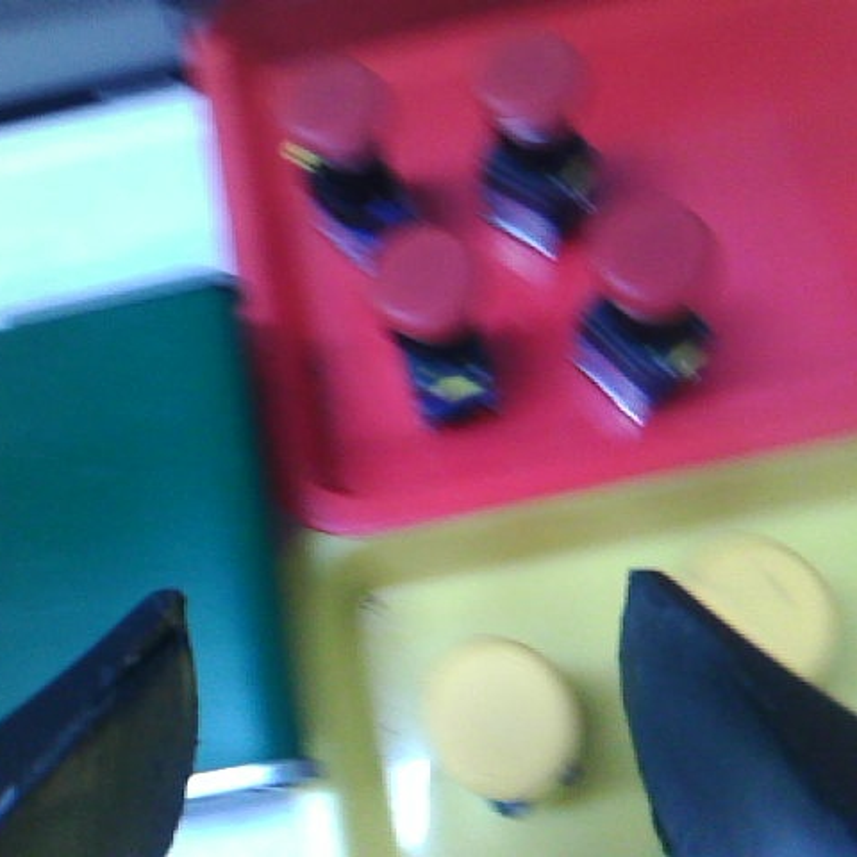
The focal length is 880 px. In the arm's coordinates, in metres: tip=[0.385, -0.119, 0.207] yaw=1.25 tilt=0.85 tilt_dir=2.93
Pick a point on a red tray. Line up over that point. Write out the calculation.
Red tray: pixel (804, 124)
Going straight down, the gripper lands at: (478, 753)
Error right in the picture ≈ 0.146 m
Error up in the picture ≈ 0.252 m
Picture right, in the arm's axes = (cos(yaw), sin(yaw)) = (cos(1.25), sin(1.25)) = (0.315, 0.949)
Picture up, in the arm's axes = (-sin(yaw), cos(yaw)) = (-0.949, 0.315)
Move = error right × picture right + error up × picture up = 0.146 × (0.315, 0.949) + 0.252 × (-0.949, 0.315) = (-0.193, 0.218) m
Goal = tip + move = (0.385, -0.119) + (-0.193, 0.218) = (0.192, 0.099) m
Distance to move = √((-0.193)² + 0.218²) = 0.291 m
Lined up already (within 0.02 m)? 0.291 ≥ 0.02, so no
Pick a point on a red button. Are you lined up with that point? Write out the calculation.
Red button: pixel (424, 286)
Going straight down, the gripper lands at: (478, 753)
Error right in the picture ≈ -0.008 m
Error up in the picture ≈ 0.133 m
Picture right, in the arm's axes = (cos(yaw), sin(yaw)) = (cos(1.25), sin(1.25)) = (0.315, 0.949)
Picture up, in the arm's axes = (-sin(yaw), cos(yaw)) = (-0.949, 0.315)
Move = error right × picture right + error up × picture up = -0.008 × (0.315, 0.949) + 0.133 × (-0.949, 0.315) = (-0.129, 0.034) m
Goal = tip + move = (0.385, -0.119) + (-0.129, 0.034) = (0.256, -0.085) m
Distance to move = √((-0.129)² + 0.034²) = 0.133 m
Lined up (within 0.02 m)? 0.133 ≥ 0.02, so no
